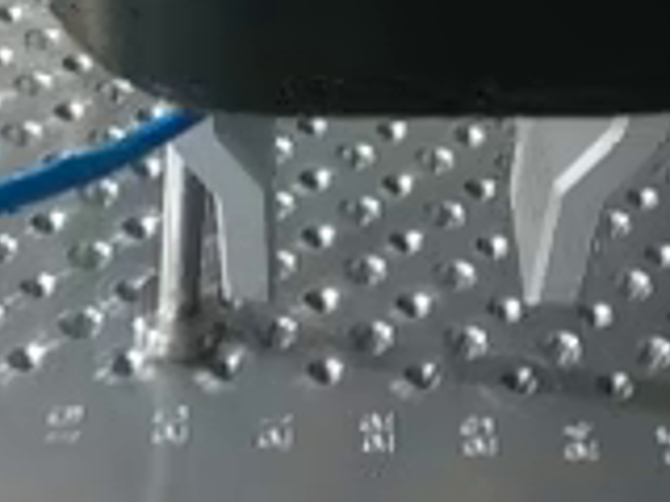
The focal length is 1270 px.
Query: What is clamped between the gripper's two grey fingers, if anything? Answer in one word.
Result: Nothing
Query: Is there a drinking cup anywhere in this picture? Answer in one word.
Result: No
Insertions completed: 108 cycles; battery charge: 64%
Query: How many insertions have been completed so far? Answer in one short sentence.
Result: 108 insertion cycles have been completed.
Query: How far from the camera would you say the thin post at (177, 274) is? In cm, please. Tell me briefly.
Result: The camera is 24.6 cm from the thin post at (177, 274).
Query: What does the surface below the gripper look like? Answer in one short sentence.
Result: It is a grey metal-looking plate covered in rows of small round spots, with pale markings along the front.
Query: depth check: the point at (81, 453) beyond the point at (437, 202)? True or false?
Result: false
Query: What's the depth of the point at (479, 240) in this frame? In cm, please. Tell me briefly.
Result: The camera is 29.1 cm from the point at (479, 240).
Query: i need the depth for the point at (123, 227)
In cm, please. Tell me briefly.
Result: Around 28.1 cm.
